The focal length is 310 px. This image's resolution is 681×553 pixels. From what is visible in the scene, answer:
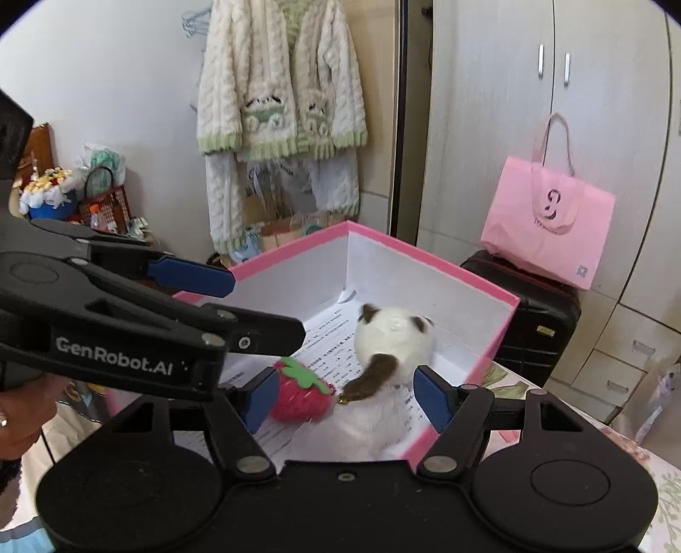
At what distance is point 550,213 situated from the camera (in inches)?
24.96

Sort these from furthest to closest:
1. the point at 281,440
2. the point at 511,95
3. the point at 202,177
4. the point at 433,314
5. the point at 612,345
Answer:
the point at 202,177
the point at 612,345
the point at 511,95
the point at 433,314
the point at 281,440

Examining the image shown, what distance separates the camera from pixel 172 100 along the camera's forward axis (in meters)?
1.020

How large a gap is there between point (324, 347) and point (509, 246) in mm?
595

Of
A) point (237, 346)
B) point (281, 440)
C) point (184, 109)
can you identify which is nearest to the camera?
point (237, 346)

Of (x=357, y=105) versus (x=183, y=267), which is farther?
(x=357, y=105)

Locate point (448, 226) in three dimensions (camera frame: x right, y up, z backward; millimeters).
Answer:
(325, 236, -939)

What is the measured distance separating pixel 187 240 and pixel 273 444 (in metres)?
1.430

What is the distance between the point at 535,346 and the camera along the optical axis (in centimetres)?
69.0

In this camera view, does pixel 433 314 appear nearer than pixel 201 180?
Yes

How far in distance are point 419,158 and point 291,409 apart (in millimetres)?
1055

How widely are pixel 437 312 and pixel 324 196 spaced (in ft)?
3.180

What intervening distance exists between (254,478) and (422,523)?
0.031 m

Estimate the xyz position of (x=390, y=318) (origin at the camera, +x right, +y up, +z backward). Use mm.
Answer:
(40, -15, -275)

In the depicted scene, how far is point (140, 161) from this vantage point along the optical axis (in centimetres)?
105.7

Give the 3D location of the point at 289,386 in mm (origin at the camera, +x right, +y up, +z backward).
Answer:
(-47, -71, -257)

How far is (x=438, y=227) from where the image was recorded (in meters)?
0.963

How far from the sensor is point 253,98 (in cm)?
72.4

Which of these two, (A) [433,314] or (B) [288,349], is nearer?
(B) [288,349]

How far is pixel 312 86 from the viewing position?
2.695 ft

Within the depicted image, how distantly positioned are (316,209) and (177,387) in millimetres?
1306

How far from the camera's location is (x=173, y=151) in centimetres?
114.9

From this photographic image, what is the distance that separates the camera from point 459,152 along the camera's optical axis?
800 millimetres
